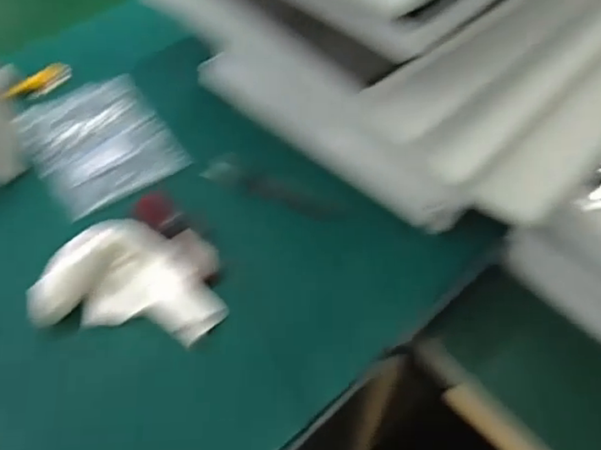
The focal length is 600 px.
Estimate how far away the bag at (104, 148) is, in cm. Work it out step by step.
Edges: (36, 171), (157, 113)
Physical size ≈ 11.7 cm
Size in pixels = √((157 - 36)² + (171 - 113)²) = 134 px
Distance = focal length · physical size / size in pixels = 600 · 11.7 / 134 = 52.4 cm
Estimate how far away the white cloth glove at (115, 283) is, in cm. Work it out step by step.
Edges: (29, 287), (228, 314)
Physical size ≈ 14.4 cm
Size in pixels = √((228 - 29)² + (314 - 287)²) = 201 px
Distance = focal length · physical size / size in pixels = 600 · 14.4 / 201 = 43.0 cm
